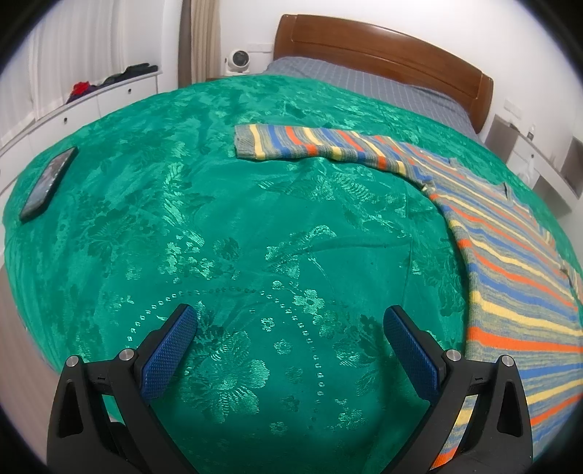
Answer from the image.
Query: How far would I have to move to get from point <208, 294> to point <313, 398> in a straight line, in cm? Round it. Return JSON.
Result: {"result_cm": 8}
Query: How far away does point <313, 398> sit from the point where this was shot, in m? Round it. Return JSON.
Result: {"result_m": 0.09}
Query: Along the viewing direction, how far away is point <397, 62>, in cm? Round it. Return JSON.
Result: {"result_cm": 113}
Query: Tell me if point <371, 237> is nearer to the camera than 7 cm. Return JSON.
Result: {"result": false}
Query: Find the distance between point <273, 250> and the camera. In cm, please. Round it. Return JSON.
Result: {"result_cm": 14}
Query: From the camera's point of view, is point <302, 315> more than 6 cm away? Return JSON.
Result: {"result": true}
